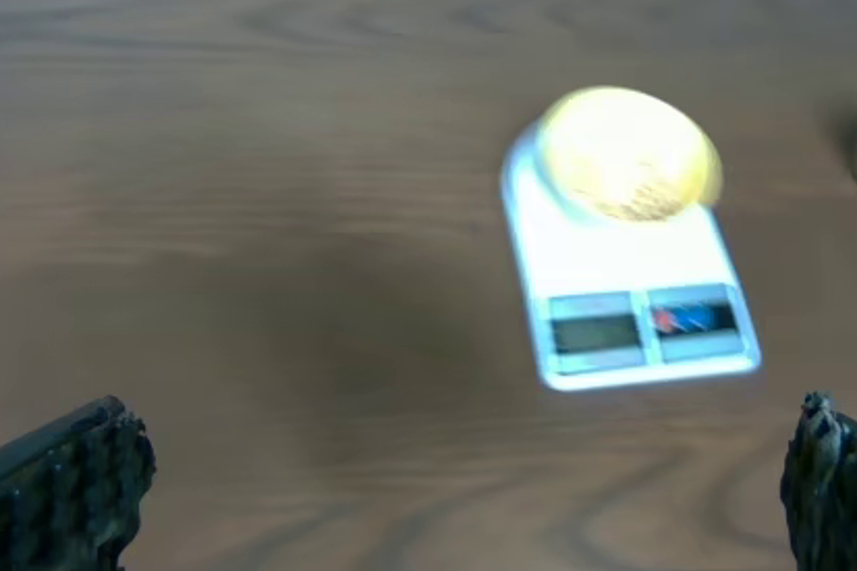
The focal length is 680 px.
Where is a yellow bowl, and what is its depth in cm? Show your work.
Pixel: (627, 154)
Edge pixels: (540, 154), (716, 154)
Span in pixels = 716 - 540 = 176 px
Actual span: about 12.9 cm
Depth = focal length * actual span / span in pixels = 680 * 12.9 / 176 = 49.8 cm
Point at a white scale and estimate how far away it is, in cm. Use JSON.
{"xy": [619, 277], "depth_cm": 47.9}
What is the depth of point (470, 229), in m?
0.52
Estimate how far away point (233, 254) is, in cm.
48.0
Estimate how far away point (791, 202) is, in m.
0.57
